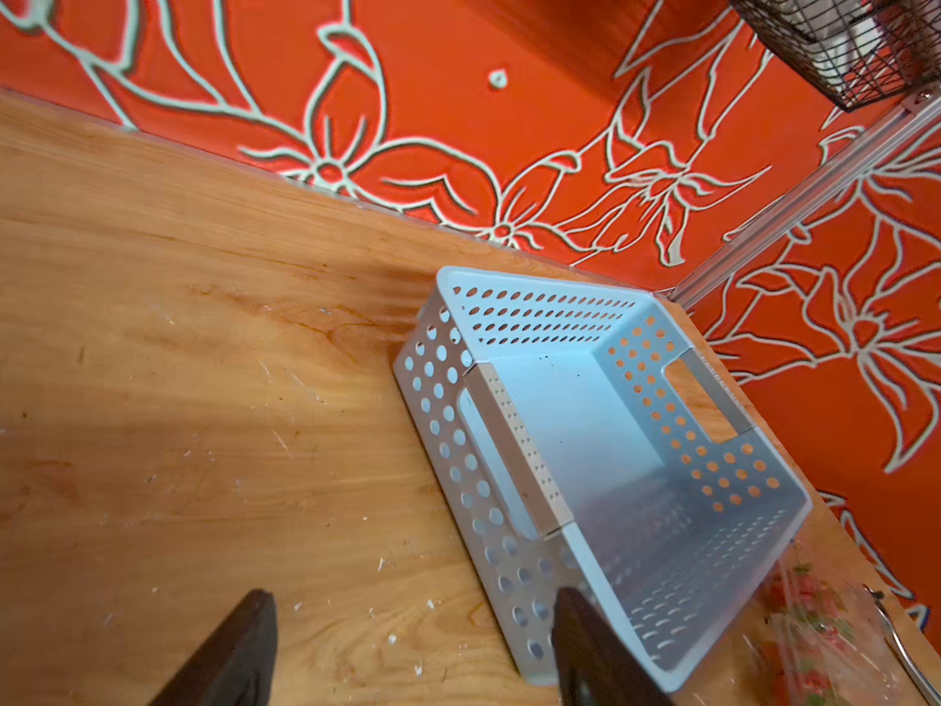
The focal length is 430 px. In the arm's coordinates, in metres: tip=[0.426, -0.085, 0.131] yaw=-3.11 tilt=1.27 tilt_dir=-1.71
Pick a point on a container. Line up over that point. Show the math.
Container: pixel (599, 497)
Spot straight below the gripper: (277, 689)
Error right in the image ≈ 0.221 m
Error up in the image ≈ 0.129 m
Image right, in the arm's axes = (cos(yaw), sin(yaw)) = (cos(-3.11), sin(-3.11)) = (-1.000, -0.032)
Image up, in the arm's axes = (-sin(yaw), cos(yaw)) = (0.032, -1.000)
Move = error right × image right + error up × image up = 0.221 × (-1.000, -0.032) + 0.129 × (0.032, -1.000) = (-0.217, -0.136) m
Target = tip + move = (0.426, -0.085) + (-0.217, -0.136) = (0.209, -0.221) m
Length of the move = √((-0.217)² + (-0.136)²) = 0.256 m
Lined up before the move (within 0.02 m)? 0.256 ≥ 0.02, so no
